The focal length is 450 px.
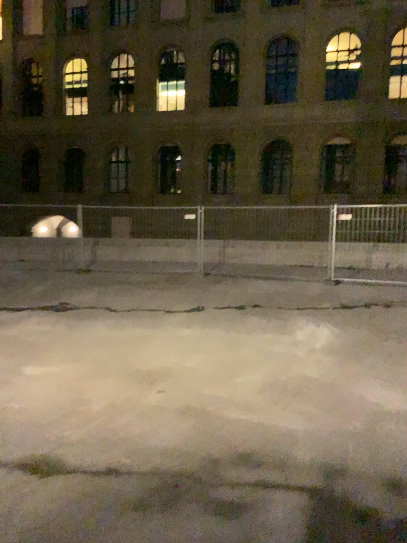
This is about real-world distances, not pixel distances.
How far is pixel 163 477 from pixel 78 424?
3.44 ft

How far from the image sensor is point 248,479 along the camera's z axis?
2.79 meters

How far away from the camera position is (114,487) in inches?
107

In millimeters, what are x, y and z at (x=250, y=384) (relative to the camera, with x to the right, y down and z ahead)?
(465, 1158, 4445)

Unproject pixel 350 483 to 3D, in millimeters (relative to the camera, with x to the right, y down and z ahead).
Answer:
(880, 1304, 2719)

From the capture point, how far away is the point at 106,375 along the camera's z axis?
15.2ft

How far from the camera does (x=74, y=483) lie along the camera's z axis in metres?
2.77

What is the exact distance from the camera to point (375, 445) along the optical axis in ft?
10.4

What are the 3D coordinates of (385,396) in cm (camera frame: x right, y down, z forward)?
(162, 116, 402)

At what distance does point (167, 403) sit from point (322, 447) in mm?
1410

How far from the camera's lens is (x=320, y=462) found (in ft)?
9.76

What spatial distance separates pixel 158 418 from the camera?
12.1 ft

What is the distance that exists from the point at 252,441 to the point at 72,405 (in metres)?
1.63

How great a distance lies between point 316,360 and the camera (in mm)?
4941

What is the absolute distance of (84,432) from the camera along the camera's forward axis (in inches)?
135
